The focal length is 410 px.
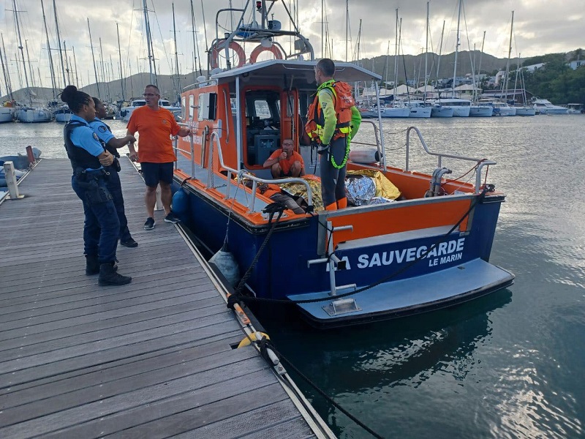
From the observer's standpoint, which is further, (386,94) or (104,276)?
(386,94)

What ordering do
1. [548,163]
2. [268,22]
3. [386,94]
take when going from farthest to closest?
1. [386,94]
2. [548,163]
3. [268,22]

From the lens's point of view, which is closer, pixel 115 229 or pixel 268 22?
pixel 115 229

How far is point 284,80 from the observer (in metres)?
6.26

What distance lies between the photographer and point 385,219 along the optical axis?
14.2 feet

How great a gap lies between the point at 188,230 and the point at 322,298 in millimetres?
3101

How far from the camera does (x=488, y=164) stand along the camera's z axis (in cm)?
460

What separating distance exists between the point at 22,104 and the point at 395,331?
6708 cm

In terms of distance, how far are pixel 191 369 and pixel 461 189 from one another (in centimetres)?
400

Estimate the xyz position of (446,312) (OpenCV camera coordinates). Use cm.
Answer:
(184, 111, 487)

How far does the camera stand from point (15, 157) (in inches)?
493

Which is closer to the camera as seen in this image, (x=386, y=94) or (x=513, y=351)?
(x=513, y=351)

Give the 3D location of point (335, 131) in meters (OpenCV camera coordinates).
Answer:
(0.44, -0.90, 4.16)

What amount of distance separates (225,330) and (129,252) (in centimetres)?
220

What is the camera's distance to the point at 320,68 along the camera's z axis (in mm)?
4113

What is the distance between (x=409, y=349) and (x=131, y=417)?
2.82m

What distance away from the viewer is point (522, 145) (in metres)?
22.4

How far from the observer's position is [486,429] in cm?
318

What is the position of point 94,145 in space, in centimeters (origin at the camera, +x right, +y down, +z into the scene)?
(-179, -67, 369)

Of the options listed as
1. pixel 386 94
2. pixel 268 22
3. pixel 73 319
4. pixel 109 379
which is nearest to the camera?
pixel 109 379

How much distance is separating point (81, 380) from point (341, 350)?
7.87 ft

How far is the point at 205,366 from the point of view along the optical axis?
2.83 meters

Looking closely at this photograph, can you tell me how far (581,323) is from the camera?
4.64m
